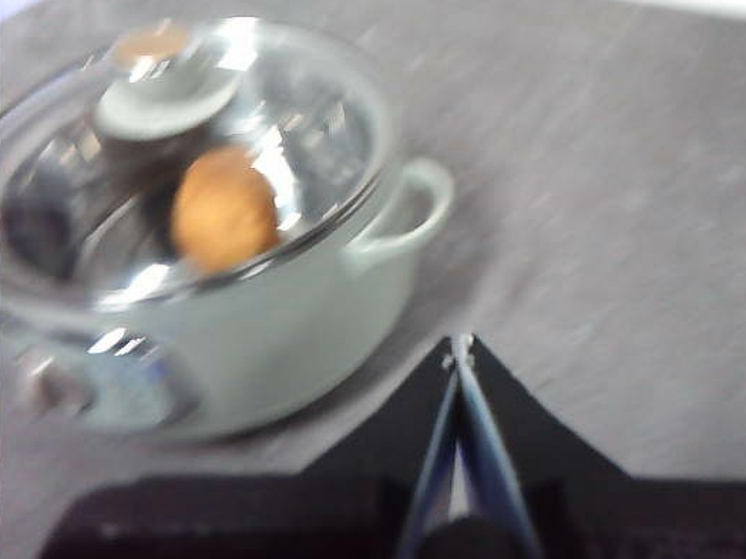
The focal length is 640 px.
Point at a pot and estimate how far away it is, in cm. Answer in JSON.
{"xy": [127, 340], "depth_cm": 29.3}
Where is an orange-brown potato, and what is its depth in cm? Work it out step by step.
Position in the image: (225, 216)
Edges: (171, 234), (269, 185)
Size in the image = √((269 - 171)² + (234 - 185)²) = 110 px
Real size ≈ 6.3 cm
Depth = focal length · real size / size in the image = 640 · 6.3 / 110 = 36.7 cm
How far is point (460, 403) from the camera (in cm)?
11.3
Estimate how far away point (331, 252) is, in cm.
31.7
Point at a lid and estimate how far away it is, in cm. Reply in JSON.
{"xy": [96, 151], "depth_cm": 41.4}
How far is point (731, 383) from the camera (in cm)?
39.2
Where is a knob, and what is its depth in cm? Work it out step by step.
Position in the image: (47, 386)
Edges: (19, 381), (88, 384)
Size in the image = √((88 - 19)² + (384 - 381)²) = 69 px
Real size ≈ 3.2 cm
Depth = focal length · real size / size in the image = 640 · 3.2 / 69 = 29.7 cm
